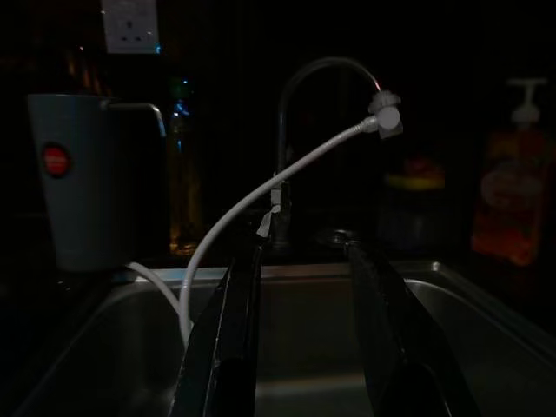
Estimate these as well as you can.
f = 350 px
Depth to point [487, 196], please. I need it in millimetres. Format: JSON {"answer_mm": 558}
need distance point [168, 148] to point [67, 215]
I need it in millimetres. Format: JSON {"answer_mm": 164}
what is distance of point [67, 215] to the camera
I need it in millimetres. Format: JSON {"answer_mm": 473}
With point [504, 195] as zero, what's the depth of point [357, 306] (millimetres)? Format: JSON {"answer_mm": -448}
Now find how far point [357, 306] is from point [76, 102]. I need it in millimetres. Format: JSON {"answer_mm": 474}
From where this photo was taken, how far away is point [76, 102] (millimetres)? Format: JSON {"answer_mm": 444}
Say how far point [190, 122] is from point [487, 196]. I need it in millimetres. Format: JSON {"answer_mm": 482}
